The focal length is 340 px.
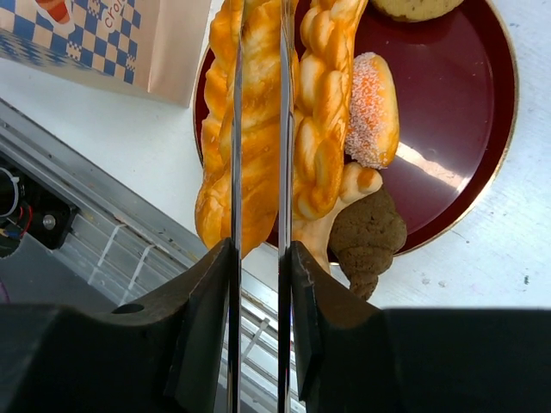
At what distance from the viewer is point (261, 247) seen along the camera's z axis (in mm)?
378

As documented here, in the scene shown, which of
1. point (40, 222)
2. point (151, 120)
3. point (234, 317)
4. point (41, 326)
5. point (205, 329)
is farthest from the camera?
point (40, 222)

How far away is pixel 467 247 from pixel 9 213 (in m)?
0.55

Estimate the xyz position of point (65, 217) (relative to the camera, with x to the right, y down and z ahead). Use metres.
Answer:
(-0.275, 0.007, 0.435)

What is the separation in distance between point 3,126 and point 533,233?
657mm

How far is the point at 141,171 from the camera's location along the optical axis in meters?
0.41

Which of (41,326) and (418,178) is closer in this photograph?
(41,326)

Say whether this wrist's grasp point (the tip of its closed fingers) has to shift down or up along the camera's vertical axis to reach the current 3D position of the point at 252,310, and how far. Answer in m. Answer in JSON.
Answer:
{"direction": "down", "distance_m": 0.099}

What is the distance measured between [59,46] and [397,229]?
281mm

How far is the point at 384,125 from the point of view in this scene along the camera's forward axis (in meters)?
0.25

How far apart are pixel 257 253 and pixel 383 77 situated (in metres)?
0.22

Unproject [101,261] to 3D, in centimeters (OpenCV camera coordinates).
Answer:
(-22.7, 6.4, 43.4)

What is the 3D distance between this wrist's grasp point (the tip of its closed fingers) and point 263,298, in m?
0.26

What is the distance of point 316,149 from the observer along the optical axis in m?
0.25

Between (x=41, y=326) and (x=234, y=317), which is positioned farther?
(x=234, y=317)

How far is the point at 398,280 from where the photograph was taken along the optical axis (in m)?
0.34

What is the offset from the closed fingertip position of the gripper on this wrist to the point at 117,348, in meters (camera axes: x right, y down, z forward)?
(-0.015, 0.002, -0.105)

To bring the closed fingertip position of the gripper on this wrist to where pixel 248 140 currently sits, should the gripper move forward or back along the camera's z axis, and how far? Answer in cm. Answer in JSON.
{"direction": "forward", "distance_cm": 2.6}

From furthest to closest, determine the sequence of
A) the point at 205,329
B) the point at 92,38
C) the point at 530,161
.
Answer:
the point at 530,161 > the point at 92,38 > the point at 205,329

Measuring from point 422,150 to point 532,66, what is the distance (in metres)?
0.12

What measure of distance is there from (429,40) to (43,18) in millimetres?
311

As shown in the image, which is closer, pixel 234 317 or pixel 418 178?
pixel 234 317

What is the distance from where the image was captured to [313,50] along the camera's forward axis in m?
0.27

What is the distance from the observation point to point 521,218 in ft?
1.02

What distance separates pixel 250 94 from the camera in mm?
175

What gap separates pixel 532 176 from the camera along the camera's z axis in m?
0.31

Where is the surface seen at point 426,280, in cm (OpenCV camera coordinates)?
(15.1, 6.9, 33.7)
